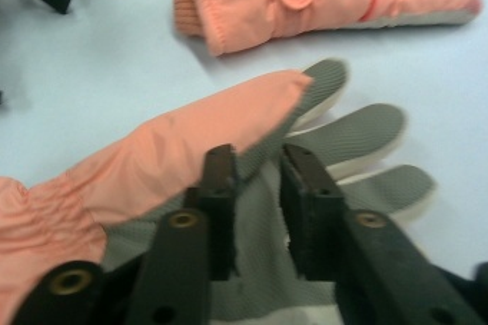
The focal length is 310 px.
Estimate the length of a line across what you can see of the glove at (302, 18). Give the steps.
Physical span ≈ 19.5 cm
Edges: (175, 18), (471, 18)
Span in pixels = 471 - 175 = 296 px
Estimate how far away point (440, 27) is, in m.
0.212
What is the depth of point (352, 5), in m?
0.187
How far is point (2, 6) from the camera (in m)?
0.249
